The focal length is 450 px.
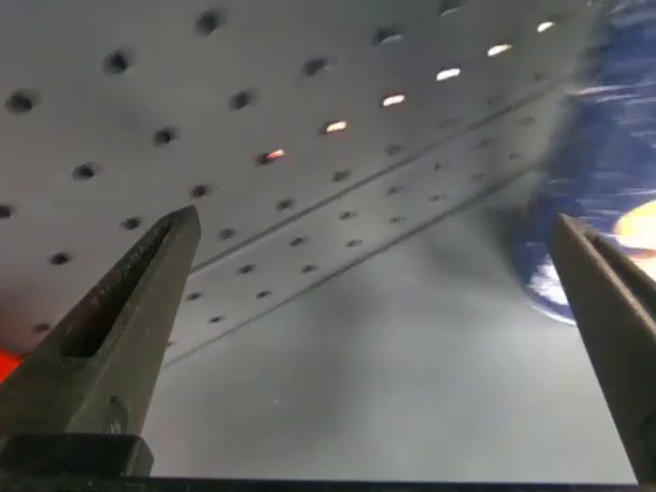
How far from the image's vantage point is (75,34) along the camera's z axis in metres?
0.10

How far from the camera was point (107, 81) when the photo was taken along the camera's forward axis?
105 mm

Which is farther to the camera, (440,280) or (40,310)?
(440,280)

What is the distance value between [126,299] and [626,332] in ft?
0.33

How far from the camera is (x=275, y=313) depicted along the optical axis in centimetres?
20.8

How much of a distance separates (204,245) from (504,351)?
0.438 feet

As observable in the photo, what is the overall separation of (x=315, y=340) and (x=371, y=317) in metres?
0.03

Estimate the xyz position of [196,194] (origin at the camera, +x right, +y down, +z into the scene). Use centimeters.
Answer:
(-4.1, -1.6, 14.0)

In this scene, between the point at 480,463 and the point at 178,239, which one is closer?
the point at 178,239

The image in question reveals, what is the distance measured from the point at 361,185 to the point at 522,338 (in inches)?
3.93

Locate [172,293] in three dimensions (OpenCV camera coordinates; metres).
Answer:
(-0.037, 0.011, 0.108)

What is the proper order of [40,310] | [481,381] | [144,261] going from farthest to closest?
[481,381], [40,310], [144,261]

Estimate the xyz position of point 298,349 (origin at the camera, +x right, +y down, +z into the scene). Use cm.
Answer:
(-1.4, 4.7, 20.5)

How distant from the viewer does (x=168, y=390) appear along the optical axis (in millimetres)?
202

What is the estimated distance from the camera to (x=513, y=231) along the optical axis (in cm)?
22.4

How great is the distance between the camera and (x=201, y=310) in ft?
0.60

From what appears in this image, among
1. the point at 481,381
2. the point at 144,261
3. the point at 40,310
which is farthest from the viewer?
the point at 481,381

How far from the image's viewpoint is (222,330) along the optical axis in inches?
7.77

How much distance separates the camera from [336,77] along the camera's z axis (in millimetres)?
134

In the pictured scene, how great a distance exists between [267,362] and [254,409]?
0.80 inches

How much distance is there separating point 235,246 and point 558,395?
14.3cm

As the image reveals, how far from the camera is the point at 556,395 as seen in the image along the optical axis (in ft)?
0.60

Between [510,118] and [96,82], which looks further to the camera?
[510,118]
